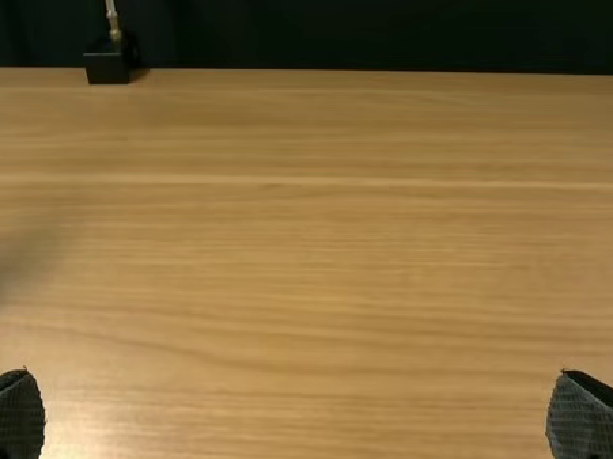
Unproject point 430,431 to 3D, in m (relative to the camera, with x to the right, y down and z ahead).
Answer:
(0.058, 0.095, 0.253)

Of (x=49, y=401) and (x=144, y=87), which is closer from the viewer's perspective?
(x=49, y=401)

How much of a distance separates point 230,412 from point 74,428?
2.91 inches

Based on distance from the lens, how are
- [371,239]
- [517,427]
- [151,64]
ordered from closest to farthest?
[517,427] < [371,239] < [151,64]

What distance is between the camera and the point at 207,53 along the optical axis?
685mm

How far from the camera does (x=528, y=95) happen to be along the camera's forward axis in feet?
1.83

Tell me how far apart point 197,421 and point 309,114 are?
0.34 meters

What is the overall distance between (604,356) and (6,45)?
2.383ft

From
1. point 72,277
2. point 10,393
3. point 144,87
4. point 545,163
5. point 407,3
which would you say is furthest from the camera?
point 407,3

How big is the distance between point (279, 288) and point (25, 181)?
240 millimetres

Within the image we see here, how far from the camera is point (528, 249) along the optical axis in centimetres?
35.9

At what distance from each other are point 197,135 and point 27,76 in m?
0.26

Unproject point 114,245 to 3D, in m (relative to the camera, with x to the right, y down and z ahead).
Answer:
(-0.130, 0.011, 0.355)

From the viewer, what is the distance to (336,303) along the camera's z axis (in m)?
0.32

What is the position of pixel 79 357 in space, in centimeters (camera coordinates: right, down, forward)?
(-12.2, 6.9, 28.2)

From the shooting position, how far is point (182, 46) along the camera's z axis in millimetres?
682

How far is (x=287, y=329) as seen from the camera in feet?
0.98

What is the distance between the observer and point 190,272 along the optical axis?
0.34m

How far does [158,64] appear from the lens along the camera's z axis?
2.291ft

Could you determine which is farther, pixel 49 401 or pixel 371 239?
pixel 371 239

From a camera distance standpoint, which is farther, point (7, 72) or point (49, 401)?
point (7, 72)

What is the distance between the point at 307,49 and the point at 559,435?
64.0 centimetres

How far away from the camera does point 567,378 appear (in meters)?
0.09
